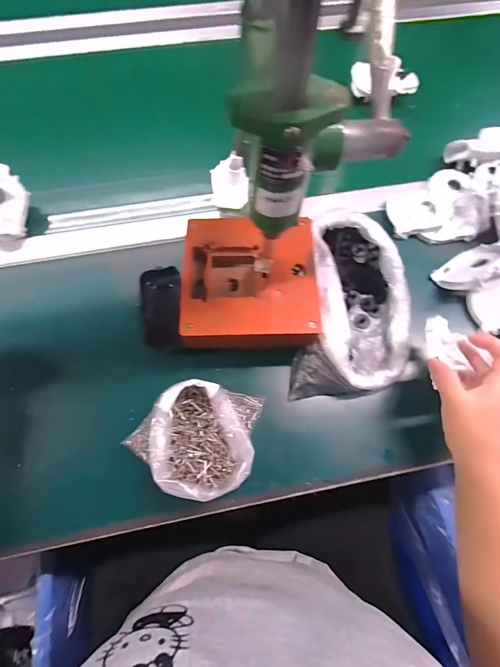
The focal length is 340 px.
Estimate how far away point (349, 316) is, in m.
0.389
